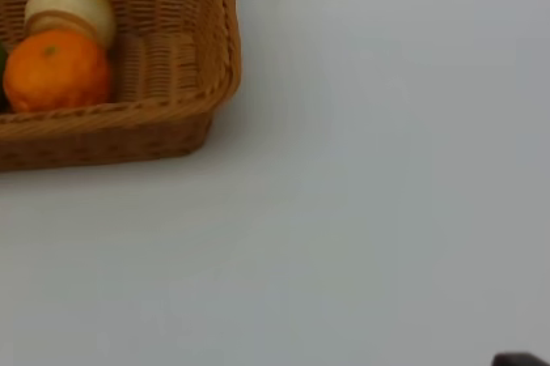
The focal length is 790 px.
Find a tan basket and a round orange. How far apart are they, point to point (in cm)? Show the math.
Tan basket: at (176, 59), depth ≈ 62.0 cm
Round orange: at (56, 68), depth ≈ 53.0 cm
Difference across the image ≈ 8.3 cm
Depth difference = 62.0 − 53.0 = 9.0 cm
Total distance = √(difference across the image² + depth difference²) = √(8.3² + 9.0²) = 12.2 cm
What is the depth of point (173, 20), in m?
0.64
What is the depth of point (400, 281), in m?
0.46
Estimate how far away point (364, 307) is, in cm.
44.6
